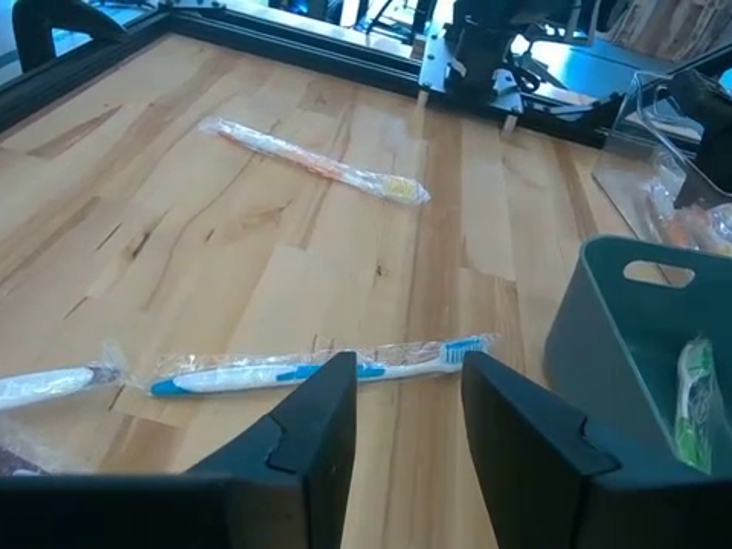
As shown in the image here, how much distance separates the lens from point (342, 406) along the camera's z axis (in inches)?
3.10

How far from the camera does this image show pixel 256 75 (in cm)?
54.3

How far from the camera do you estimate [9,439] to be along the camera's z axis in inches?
8.33

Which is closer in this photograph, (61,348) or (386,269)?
(61,348)

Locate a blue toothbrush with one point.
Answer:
(305, 371)

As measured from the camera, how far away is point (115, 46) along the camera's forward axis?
1.609ft

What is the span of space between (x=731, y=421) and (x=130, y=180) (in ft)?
1.418

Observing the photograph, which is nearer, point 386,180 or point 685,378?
point 685,378

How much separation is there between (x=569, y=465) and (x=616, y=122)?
59.4 centimetres

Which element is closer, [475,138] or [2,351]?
[2,351]

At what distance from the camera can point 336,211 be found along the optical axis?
1.273 ft

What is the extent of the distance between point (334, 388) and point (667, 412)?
0.290 m

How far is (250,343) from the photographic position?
278 mm

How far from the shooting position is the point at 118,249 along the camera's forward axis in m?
0.310

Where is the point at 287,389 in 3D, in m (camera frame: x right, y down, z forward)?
(-0.041, 0.061, 0.261)

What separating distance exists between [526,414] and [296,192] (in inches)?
13.44

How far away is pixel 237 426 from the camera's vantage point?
240 mm

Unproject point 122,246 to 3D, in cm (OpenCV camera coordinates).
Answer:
(-15.3, -1.8, 31.2)
